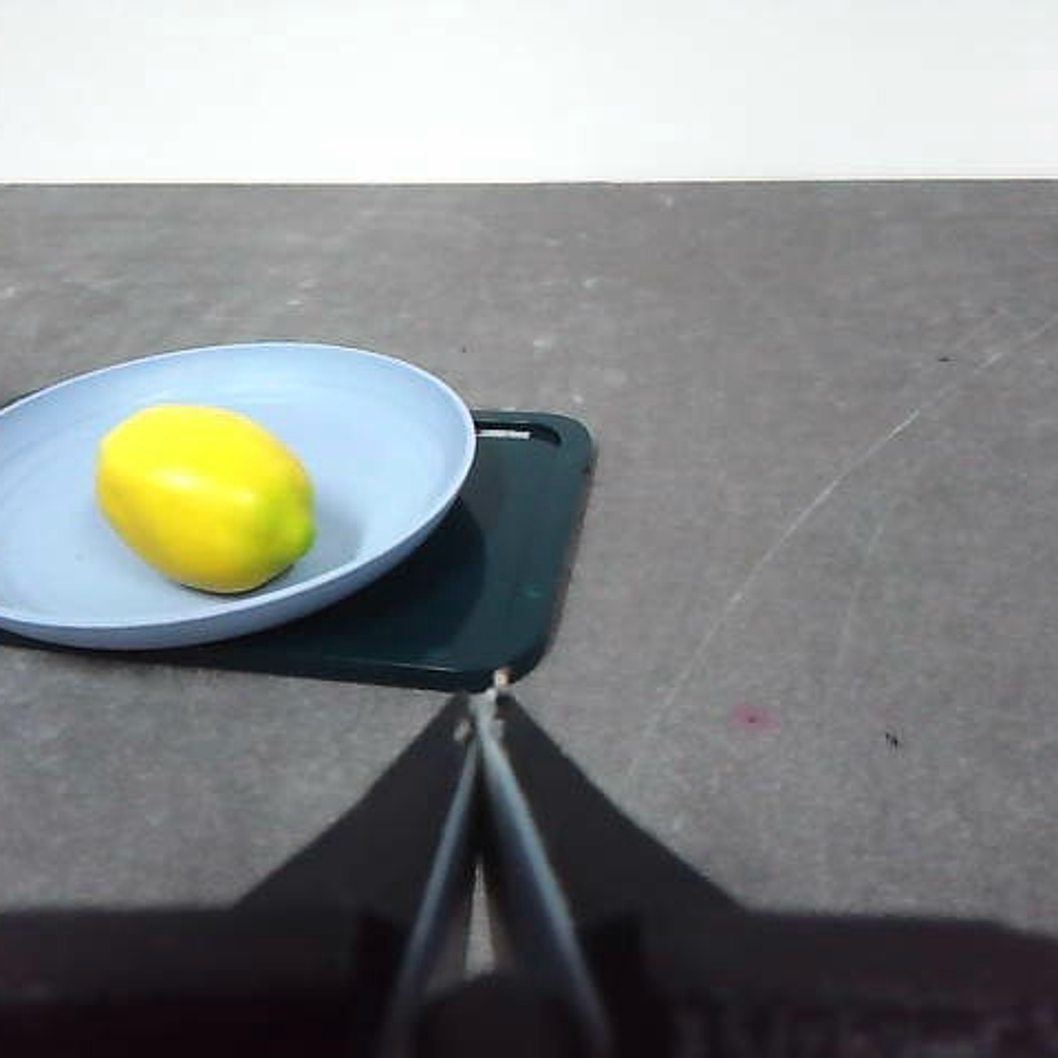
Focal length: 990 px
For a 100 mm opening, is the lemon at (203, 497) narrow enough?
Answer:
yes
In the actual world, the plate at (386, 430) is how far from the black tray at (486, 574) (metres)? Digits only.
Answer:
0.092
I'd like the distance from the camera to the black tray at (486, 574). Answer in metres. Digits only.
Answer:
0.340
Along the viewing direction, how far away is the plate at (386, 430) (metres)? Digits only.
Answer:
0.402
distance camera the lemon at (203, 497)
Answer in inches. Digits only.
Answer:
12.1
